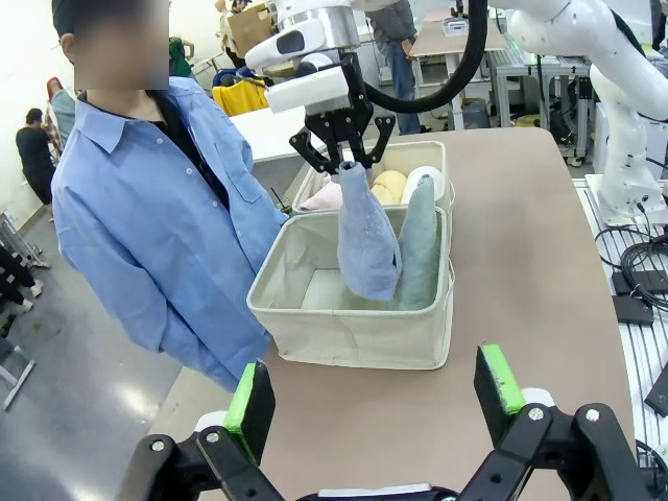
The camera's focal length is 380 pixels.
From the camera, how far is the surface at [453, 213]?
Options: 64 in | 31 in
31 in

If I'm looking through this camera, how far away is the surface at [461, 454]?
Options: 76 in | 28 in | 46 in | 17 in
17 in

What's the depth to the surface at [68, 26]?
Options: 21 in | 14 in
14 in

Which has more distance from the camera: the surface at [232, 21] or the surface at [184, 367]?
Options: the surface at [232, 21] | the surface at [184, 367]
the surface at [232, 21]

quick q: the surface at [288, 457] under 10 in from the cam?
Options: Yes | No
No

